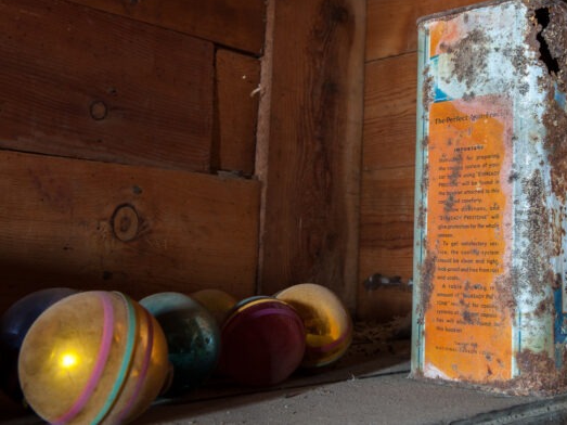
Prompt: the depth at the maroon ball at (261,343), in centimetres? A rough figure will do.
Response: About 69 centimetres.

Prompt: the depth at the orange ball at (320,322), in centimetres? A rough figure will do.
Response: About 75 centimetres.

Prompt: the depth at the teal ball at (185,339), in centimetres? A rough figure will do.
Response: About 66 centimetres.

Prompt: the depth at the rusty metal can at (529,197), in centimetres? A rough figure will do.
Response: About 67 centimetres.

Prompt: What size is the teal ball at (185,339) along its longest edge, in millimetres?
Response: About 60 millimetres.

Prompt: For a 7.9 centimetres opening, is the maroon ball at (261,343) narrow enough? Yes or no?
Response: Yes.

